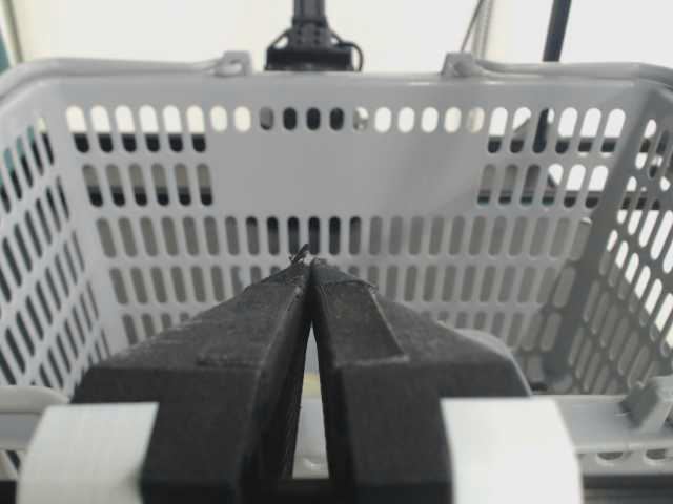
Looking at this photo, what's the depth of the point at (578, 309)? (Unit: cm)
53.0

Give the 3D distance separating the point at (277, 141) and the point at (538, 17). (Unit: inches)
37.9

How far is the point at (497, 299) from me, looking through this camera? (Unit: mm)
549

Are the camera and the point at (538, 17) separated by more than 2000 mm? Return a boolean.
false

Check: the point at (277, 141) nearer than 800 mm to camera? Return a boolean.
true

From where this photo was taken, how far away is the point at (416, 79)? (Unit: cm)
44.9

